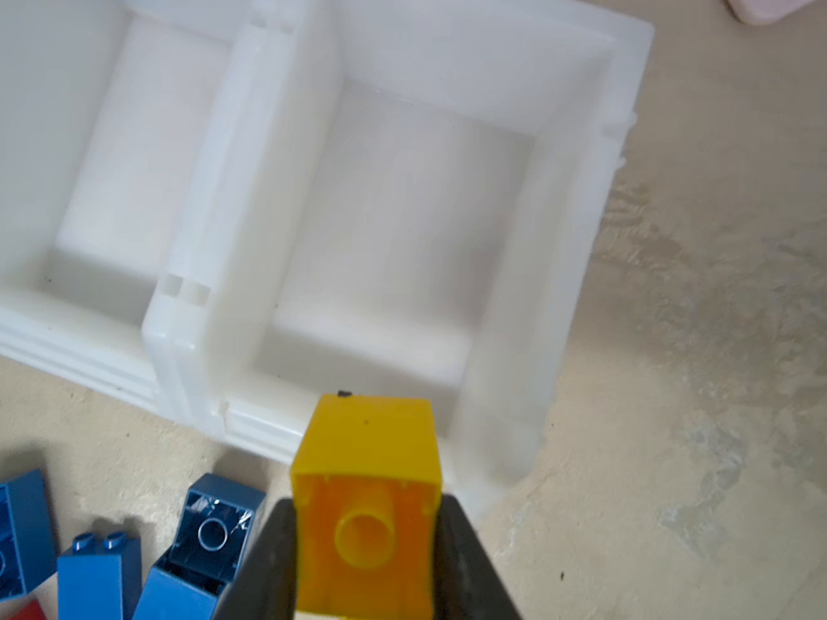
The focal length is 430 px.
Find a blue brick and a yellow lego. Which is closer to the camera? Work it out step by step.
Blue brick: at (221, 504), depth ≈ 19.7 cm
Yellow lego: at (366, 467), depth ≈ 8.4 cm
Depths: 8.4 < 19.7
Closer: yellow lego
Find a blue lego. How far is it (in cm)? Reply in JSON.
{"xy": [0, 533], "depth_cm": 20.3}
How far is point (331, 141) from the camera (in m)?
0.217
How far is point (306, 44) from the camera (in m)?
0.150
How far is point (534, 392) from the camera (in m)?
0.133
